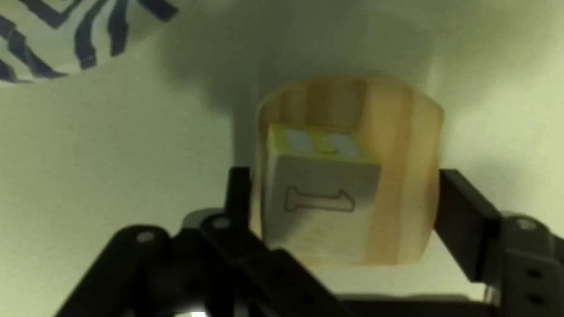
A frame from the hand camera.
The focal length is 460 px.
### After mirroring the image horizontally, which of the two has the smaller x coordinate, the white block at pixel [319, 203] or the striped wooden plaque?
the striped wooden plaque

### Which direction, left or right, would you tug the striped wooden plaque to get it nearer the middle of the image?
left

